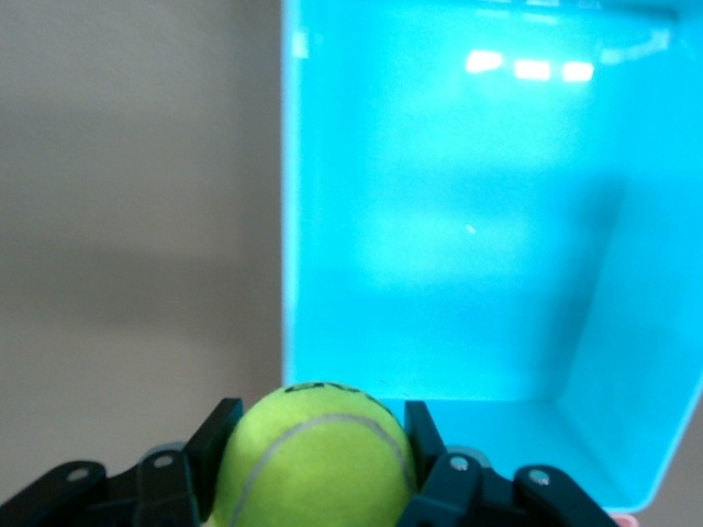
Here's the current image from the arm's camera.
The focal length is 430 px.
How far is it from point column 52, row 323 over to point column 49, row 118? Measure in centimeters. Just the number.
14.4

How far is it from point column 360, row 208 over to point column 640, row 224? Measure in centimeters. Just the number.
19.7

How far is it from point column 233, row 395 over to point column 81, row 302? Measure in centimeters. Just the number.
13.0

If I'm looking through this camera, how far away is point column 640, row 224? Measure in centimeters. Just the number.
29.6

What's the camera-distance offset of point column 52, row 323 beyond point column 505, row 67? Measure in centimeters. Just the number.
4.2

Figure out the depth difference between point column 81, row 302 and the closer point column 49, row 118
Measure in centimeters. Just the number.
4.4

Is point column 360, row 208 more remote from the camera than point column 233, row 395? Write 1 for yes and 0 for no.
0

